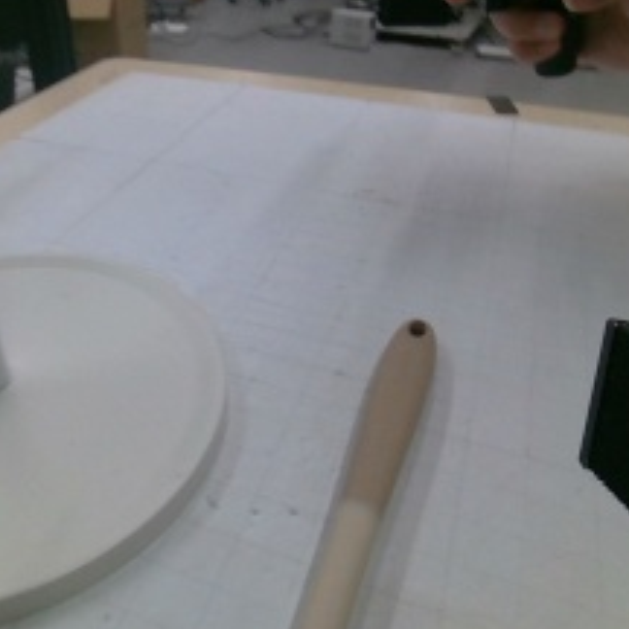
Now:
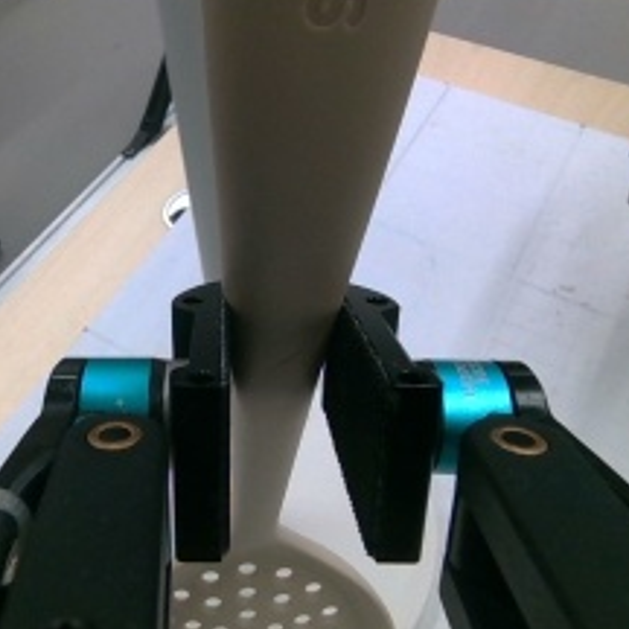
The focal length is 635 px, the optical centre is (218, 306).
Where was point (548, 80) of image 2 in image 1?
[335, 81]
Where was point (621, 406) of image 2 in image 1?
[435, 264]
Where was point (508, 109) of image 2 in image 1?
[299, 94]
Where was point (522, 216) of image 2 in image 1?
[317, 151]
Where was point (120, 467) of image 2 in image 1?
on the gripper
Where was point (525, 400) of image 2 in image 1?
on the gripper
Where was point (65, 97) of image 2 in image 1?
out of view
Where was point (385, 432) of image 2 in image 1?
on the gripper
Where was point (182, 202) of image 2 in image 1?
out of view
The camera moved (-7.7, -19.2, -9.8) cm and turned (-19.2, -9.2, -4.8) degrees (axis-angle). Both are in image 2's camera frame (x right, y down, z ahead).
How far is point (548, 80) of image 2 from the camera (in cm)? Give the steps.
Match in image 1: (335, 81)
Lens distortion: small
With the camera's turn undone = (335, 81) rotated by (19.2, 9.2, 4.8) degrees = (518, -205)
Parallax in y = -205 - 80 = -285 px
Pixels from centre = -205 - 306 = -511 px
Depth = (focal length * move down - pixels from centre * move ahead) / parallax = (635 * (-19.2) - (-511) * (-9.8)) / (-285) = (-12192 - 5007.8) / (-285) = -17199.8 / (-285) = 60.4 cm
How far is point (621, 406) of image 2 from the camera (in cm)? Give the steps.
Match in image 1: (435, 264)
Lens distortion: small
With the camera's turn undone = (435, 264) rotated by (19.2, 9.2, 4.8) degrees = (594, 51)
Parallax in y = 51 - 406 = -355 px
Pixels from centre = 51 - 306 = -255 px
Depth = (focal length * move down - pixels from centre * move ahead) / parallax = (635 * (-19.2) - (-255) * (-9.8)) / (-355) = (-12192 - 2499) / (-355) = -14691 / (-355) = 41.4 cm
